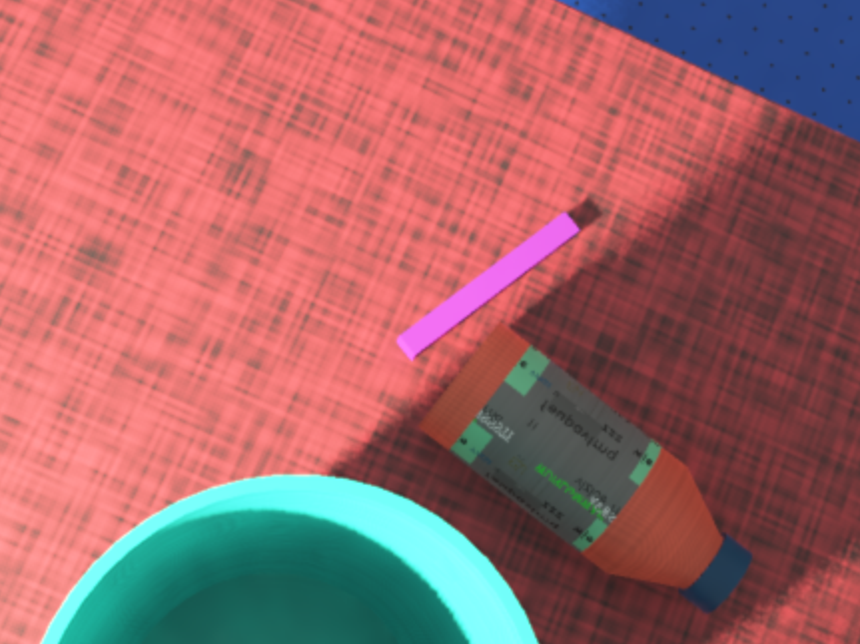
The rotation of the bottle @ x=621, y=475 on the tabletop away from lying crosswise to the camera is 37°.
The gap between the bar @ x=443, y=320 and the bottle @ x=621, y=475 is 1.3 centimeters.
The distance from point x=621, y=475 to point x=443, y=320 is 10.1 centimeters.
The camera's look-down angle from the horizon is 75°.
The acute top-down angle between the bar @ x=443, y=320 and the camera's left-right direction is 39°.
